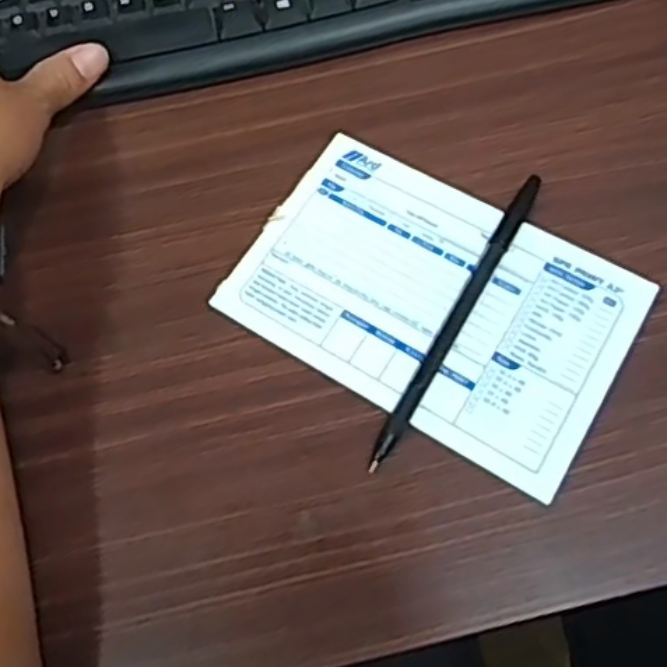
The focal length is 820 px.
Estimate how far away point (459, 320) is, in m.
0.346
